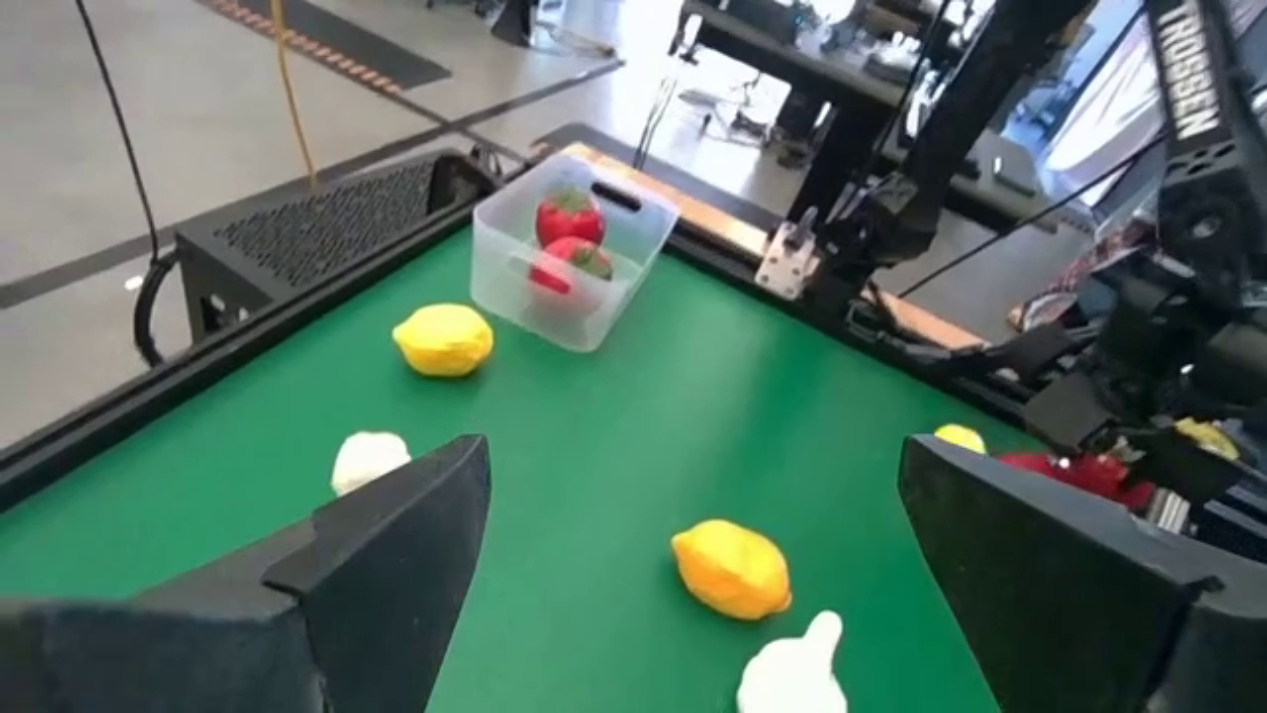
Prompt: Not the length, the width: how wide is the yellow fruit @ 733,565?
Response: 2.5 inches

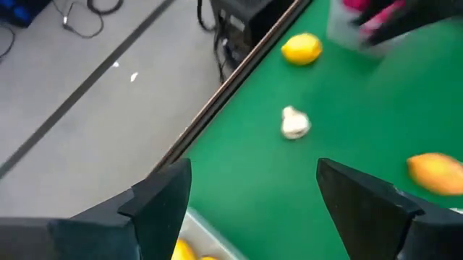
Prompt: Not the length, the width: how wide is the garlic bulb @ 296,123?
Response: 1.8 inches

